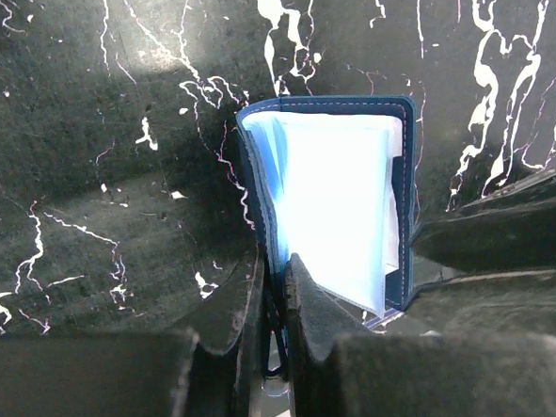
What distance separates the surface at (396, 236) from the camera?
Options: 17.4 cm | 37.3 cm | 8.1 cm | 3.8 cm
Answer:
17.4 cm
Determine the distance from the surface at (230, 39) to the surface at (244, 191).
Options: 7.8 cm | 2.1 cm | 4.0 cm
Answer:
7.8 cm
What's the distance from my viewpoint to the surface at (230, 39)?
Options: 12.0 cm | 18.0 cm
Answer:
18.0 cm
